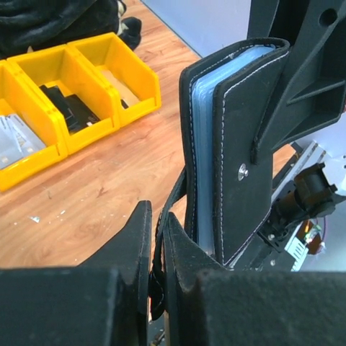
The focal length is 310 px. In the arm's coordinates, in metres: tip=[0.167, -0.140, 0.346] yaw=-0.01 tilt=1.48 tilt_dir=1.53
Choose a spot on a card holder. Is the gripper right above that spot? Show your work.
Card holder: at (234, 144)
Where the gripper would land: (69, 324)
Gap right in the picture ≈ 0.021 m
Gap up in the picture ≈ 0.020 m
Picture right, in the arm's axes = (cos(yaw), sin(yaw)) = (cos(-0.01), sin(-0.01)) = (1.000, -0.010)
Picture up, in the arm's axes = (-sin(yaw), cos(yaw)) = (0.010, 1.000)
Move = gap right * picture right + gap up * picture up = 0.021 * (1.000, -0.010) + 0.020 * (0.010, 1.000) = (0.021, 0.020) m
Target = tip + move = (0.167, -0.140) + (0.021, 0.020) = (0.188, -0.120) m
Length of the move = sqrt(0.021^2 + 0.020^2) = 0.029 m
Lined up (within 0.02 m)? 0.029 >= 0.02, so no
